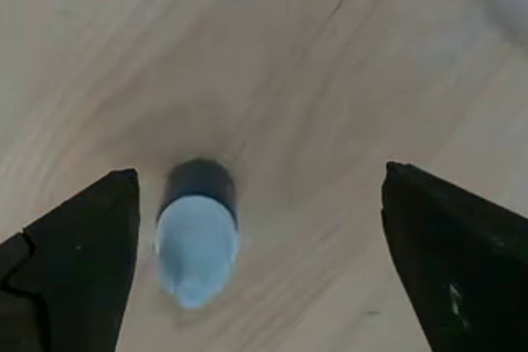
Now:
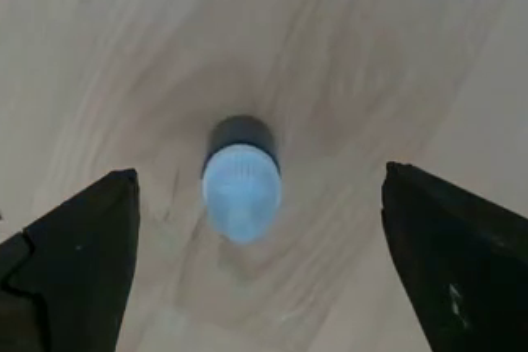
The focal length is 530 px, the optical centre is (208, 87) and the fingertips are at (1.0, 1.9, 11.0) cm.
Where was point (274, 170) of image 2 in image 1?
[231, 225]
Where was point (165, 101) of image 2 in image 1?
[128, 133]
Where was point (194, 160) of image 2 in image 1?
[150, 199]
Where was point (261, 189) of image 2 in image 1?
[216, 245]
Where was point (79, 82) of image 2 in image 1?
[41, 97]
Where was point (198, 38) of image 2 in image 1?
[173, 73]
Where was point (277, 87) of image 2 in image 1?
[247, 137]
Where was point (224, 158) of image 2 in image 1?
[181, 208]
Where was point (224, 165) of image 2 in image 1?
[181, 215]
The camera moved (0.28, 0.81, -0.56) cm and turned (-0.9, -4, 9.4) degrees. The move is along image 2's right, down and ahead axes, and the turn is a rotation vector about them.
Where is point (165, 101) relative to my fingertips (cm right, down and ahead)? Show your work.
Same point in image 1: (128, 133)
Lens distortion: small
Without the rotation = (128, 133) rotated by (0.9, 4, -9.4) degrees = (173, 134)
Shift in y = 134 - 101 = 33 px
Pixels from centre = 134 - 87 = 47 px
Depth = (focal length * move down - pixels from centre * move ahead) / shift = (530 * 0.81 - 47 * (-0.56)) / 33 = (429.3 - (-26.32)) / 33 = 455.62 / 33 = 13.8 cm
Right of the camera = (x - centre x) * depth / focal length = (165 - 208) * 13.8 / 530 = -1.1 cm
Down from the camera = (y - centre y) * depth / focal length = (101 - 87) * 13.8 / 530 = 0.4 cm
Offset = (right, down, depth) - fingertips = (-1.1, 0.4, 13.8) - (1.0, 1.9, 11.0) = (-2.1, -1.5, 2.8) cm
Would closing now pinch that exact spot? no
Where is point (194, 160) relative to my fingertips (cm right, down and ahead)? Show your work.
Same point in image 1: (150, 199)
Lens distortion: small
Without the rotation = (150, 199) rotated by (0.9, 4, -9.4) degrees = (205, 195)
Shift in y = 195 - 160 = 35 px
Pixels from centre = 195 - 87 = 108 px
Depth = (focal length * move down - pixels from centre * move ahead) / shift = (530 * 0.81 - 108 * (-0.56)) / 35 = (429.3 - (-60.48)) / 35 = 489.78 / 35 = 14.0 cm
Right of the camera = (x - centre x) * depth / focal length = (194 - 208) * 14.0 / 530 = -0.4 cm
Down from the camera = (y - centre y) * depth / focal length = (160 - 87) * 14.0 / 530 = 1.9 cm
Offset = (right, down, depth) - fingertips = (-0.4, 1.9, 14.0) - (1.0, 1.9, 11.0) = (-1.4, 0.0, 3.0) cm
Would closing now pinch that exact spot? no
